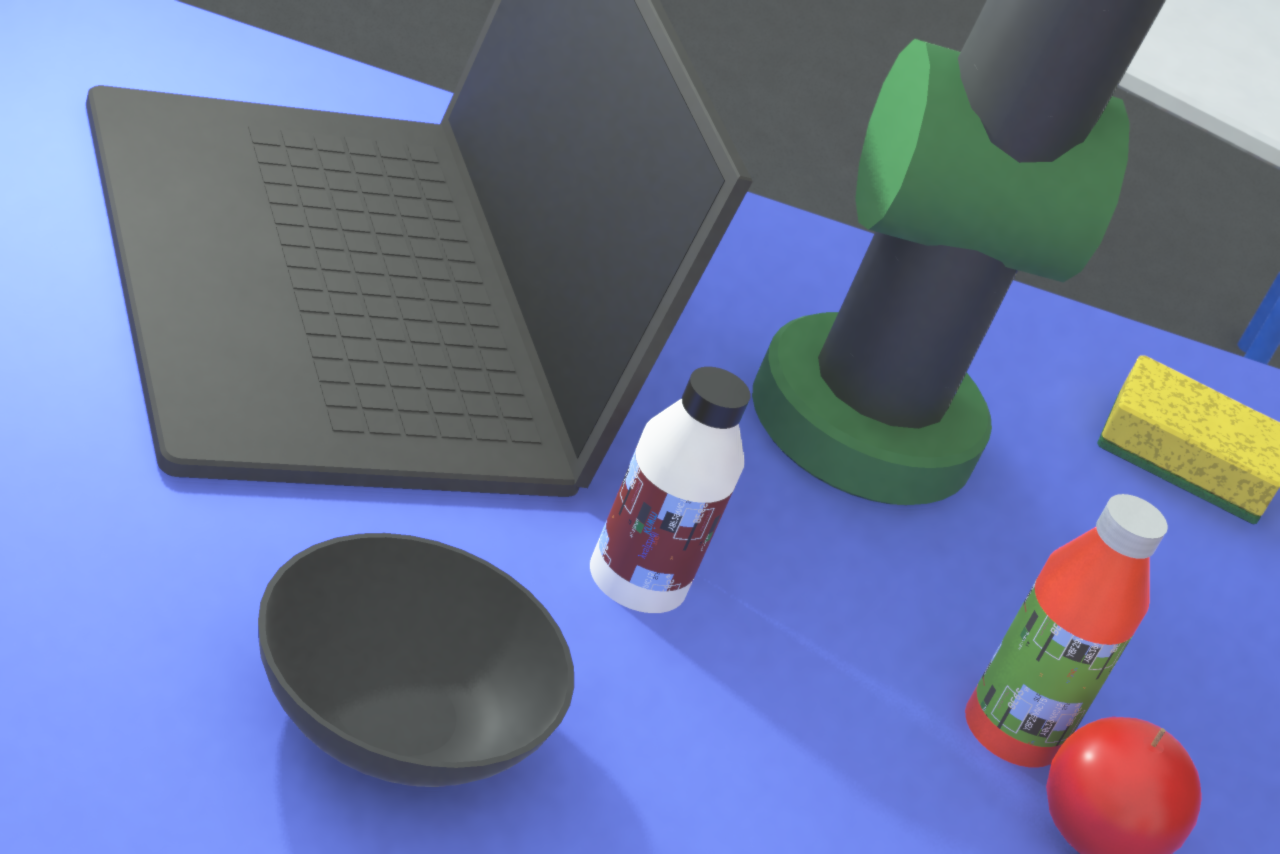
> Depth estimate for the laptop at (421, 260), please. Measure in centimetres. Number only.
136
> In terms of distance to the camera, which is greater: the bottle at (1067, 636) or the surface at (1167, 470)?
surface at (1167, 470)
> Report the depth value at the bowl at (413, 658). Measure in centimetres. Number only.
113
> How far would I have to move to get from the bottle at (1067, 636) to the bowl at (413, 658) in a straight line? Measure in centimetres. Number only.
31
